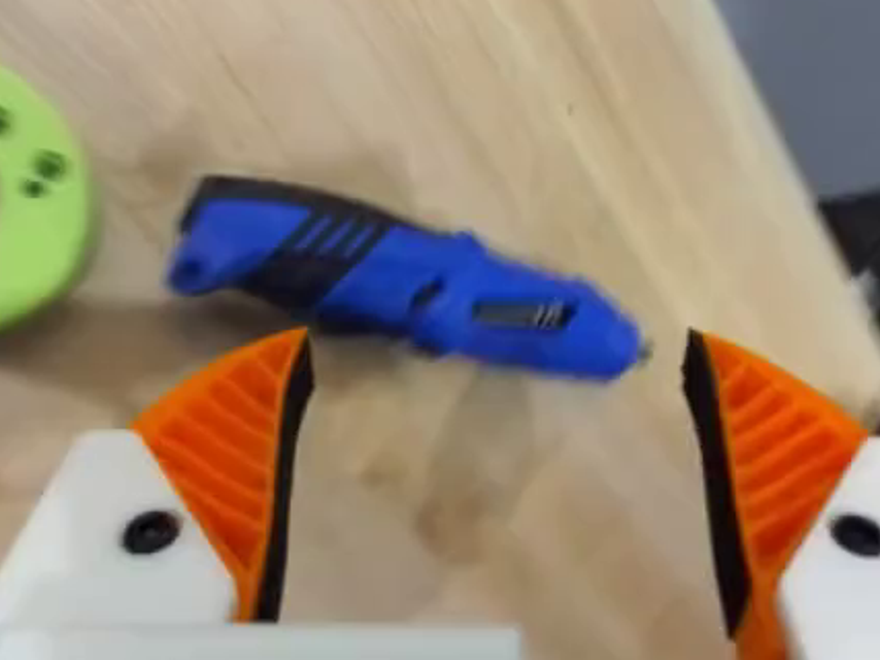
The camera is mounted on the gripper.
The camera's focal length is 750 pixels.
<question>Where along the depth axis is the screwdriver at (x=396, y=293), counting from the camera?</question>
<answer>It's 29.3 centimeters away.</answer>
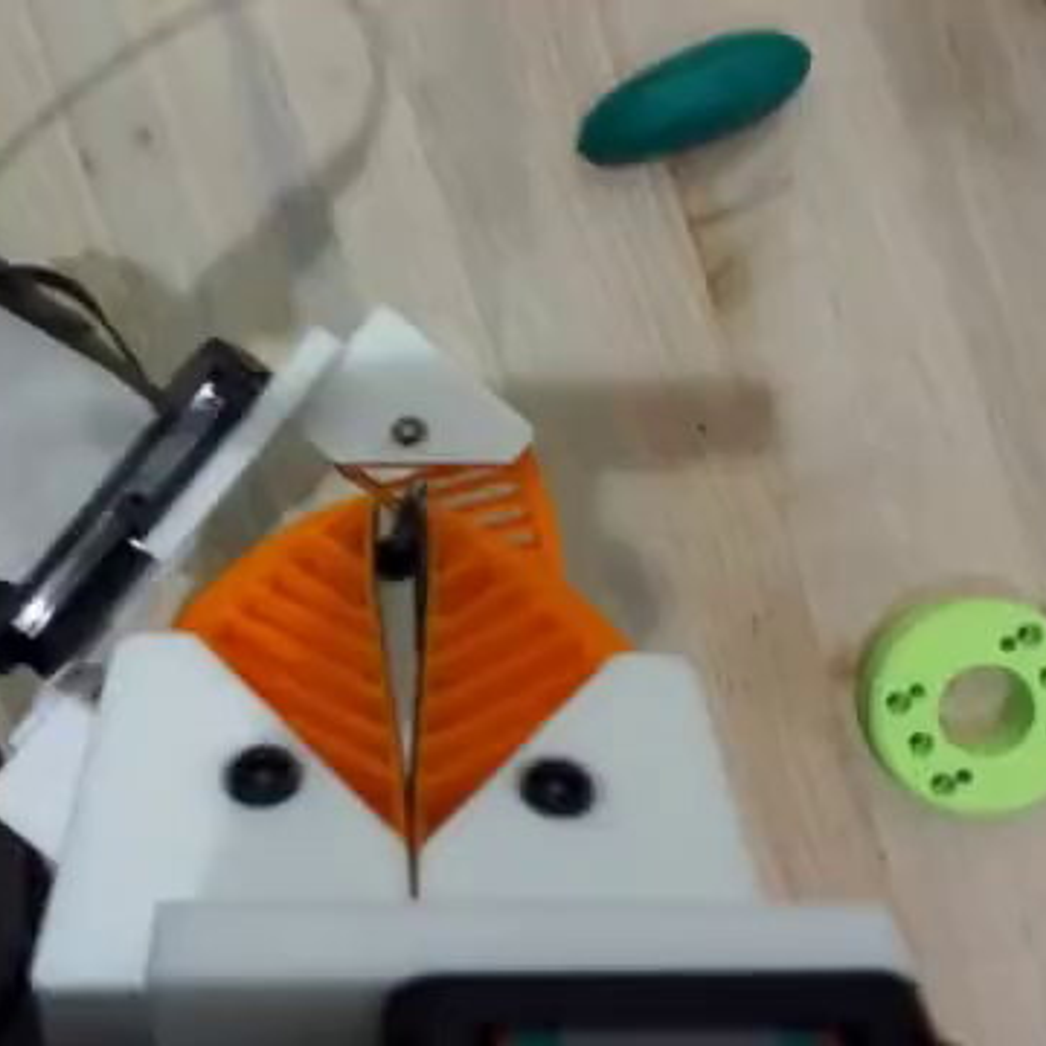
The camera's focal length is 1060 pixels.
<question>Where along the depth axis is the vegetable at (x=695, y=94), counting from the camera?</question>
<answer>It's 40.1 centimeters away.</answer>
